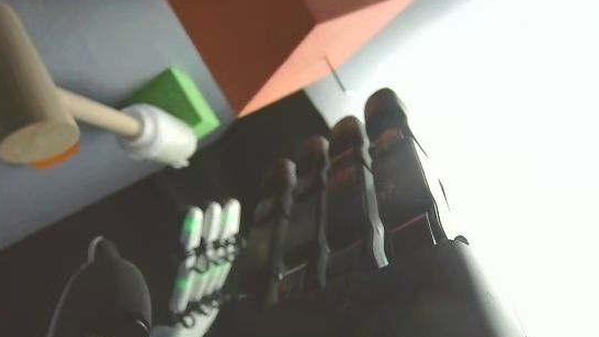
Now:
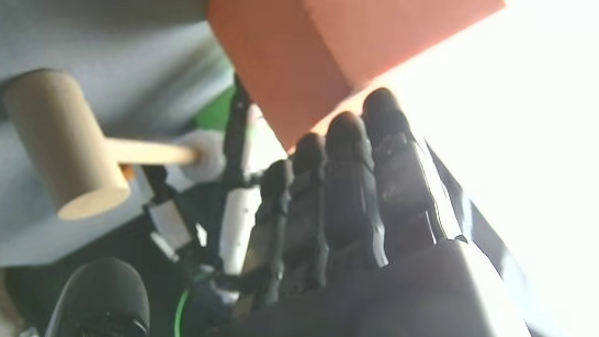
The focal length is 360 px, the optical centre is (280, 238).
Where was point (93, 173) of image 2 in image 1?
[41, 103]
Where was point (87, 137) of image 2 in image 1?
[33, 68]
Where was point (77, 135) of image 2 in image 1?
[22, 64]
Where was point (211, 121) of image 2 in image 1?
[147, 103]
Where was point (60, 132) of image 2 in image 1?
[3, 58]
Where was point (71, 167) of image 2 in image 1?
[16, 94]
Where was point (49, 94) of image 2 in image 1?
out of view
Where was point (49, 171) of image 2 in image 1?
out of view
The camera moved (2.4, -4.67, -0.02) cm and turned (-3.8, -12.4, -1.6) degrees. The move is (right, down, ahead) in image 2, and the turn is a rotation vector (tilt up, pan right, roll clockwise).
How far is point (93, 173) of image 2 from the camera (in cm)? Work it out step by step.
Same point in image 1: (41, 103)
Lens distortion: small
Corrected for the turn = (41, 103) rotated by (3.8, 12.4, 1.6) degrees = (140, 86)
Parallax in y = 86 − 173 = -87 px
Pixels from centre = 86 − 238 = -152 px
Depth = (focal length × move down − pixels from centre × move ahead) ÷ parallax = (360 × (-4.67) − (-152) × (-0.02)) ÷ (-87) = (-1681.2 − 3.04) ÷ (-87) = -1684.24 ÷ (-87) = 19.4 cm
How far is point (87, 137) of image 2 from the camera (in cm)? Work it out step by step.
Same point in image 1: (33, 68)
Lens distortion: small
Corrected for the turn = (33, 68) rotated by (3.8, 12.4, 1.6) degrees = (133, 54)
Parallax in y = 54 − 137 = -83 px
Pixels from centre = 54 − 238 = -184 px
Depth = (focal length × move down − pixels from centre × move ahead) ÷ parallax = (360 × (-4.67) − (-184) × (-0.02)) ÷ (-83) = (-1681.2 − 3.68) ÷ (-83) = -1684.88 ÷ (-83) = 20.3 cm
